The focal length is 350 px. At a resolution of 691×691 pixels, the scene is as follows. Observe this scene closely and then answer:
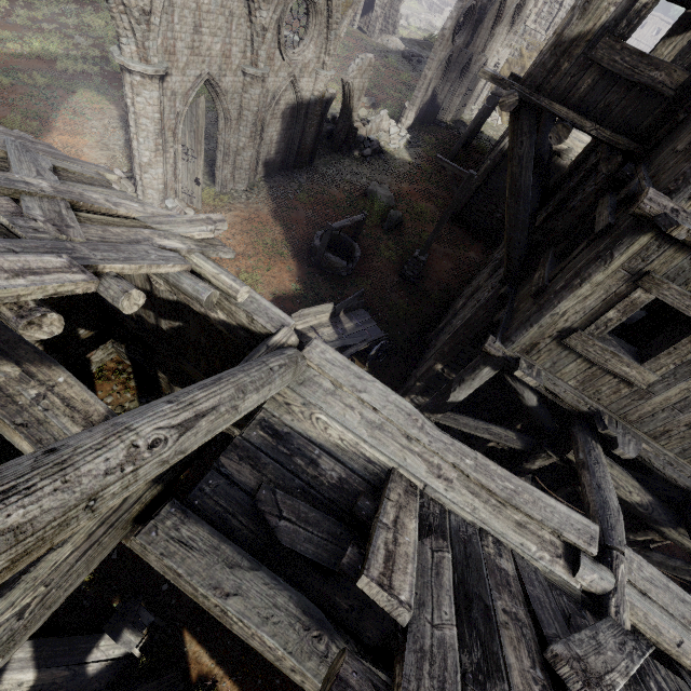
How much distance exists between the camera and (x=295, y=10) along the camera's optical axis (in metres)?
36.4

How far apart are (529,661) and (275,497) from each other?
229cm

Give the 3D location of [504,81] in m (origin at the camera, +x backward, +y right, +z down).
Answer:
(-5.81, 2.68, -4.44)

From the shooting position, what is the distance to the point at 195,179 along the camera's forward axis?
41.4 feet

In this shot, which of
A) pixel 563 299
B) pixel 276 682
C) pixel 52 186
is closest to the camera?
pixel 52 186

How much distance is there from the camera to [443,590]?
2682 mm

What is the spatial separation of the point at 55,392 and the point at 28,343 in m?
0.63

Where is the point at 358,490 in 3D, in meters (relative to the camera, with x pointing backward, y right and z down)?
(-3.80, 0.15, 1.60)

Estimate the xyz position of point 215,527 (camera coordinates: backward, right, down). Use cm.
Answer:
(-319, -120, 168)

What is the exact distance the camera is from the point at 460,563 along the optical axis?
125 inches

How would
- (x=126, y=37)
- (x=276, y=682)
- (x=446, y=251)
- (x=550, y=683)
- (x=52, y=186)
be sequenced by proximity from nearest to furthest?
1. (x=550, y=683)
2. (x=52, y=186)
3. (x=276, y=682)
4. (x=126, y=37)
5. (x=446, y=251)

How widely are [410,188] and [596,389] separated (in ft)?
55.6

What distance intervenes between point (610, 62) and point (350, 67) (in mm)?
14498

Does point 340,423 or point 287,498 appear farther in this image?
point 340,423

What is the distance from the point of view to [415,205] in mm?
18406

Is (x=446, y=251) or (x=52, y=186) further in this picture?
(x=446, y=251)

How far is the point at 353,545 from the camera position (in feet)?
8.61

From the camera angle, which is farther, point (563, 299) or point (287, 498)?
point (563, 299)

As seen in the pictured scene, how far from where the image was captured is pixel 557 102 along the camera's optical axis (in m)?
5.75

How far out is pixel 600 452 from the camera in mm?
5516

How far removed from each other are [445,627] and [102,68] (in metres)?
25.7

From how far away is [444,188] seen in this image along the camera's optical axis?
20.9 m

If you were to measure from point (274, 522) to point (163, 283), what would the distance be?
378cm
